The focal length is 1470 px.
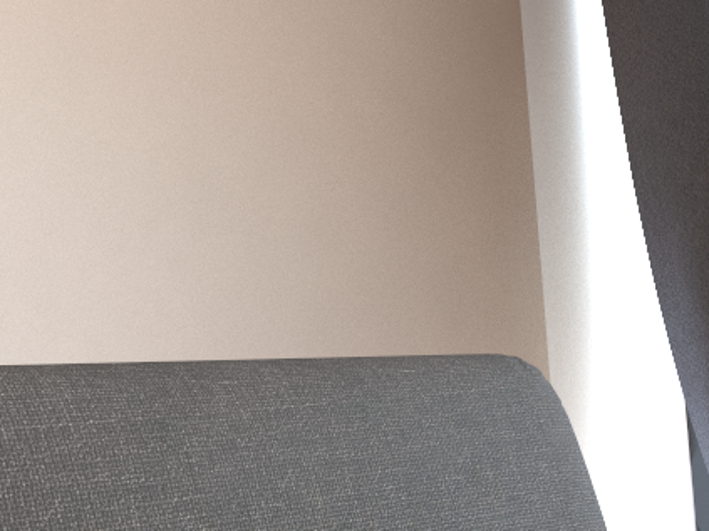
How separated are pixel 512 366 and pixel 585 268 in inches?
85.2

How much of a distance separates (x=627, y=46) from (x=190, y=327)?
1.26m

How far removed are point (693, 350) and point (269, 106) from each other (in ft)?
3.49

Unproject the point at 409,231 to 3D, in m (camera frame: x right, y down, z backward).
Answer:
(0.09, -0.06, -2.44)

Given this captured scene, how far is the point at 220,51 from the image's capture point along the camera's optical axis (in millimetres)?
2174

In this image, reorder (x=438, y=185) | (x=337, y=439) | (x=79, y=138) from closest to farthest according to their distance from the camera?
(x=337, y=439), (x=79, y=138), (x=438, y=185)

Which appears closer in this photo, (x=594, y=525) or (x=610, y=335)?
(x=594, y=525)

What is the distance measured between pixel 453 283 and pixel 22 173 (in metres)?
0.85

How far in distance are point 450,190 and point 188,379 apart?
1996mm

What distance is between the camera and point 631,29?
2.92 metres

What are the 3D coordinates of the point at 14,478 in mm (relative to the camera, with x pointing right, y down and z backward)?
(-108, 68, -481)

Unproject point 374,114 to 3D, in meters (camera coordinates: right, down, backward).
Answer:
(0.03, -0.25, -2.41)

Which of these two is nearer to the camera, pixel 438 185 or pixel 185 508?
pixel 185 508

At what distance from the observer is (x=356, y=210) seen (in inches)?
92.4

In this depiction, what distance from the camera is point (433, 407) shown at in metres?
0.62

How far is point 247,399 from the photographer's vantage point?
1.84ft

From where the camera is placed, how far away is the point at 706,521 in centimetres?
297

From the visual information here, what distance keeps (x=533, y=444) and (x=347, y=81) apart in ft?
5.78

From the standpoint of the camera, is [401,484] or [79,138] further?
[79,138]

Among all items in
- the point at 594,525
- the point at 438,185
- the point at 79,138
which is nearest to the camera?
the point at 594,525

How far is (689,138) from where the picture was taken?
286 centimetres

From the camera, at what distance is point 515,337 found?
2.61 metres

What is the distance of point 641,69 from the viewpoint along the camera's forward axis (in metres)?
2.90
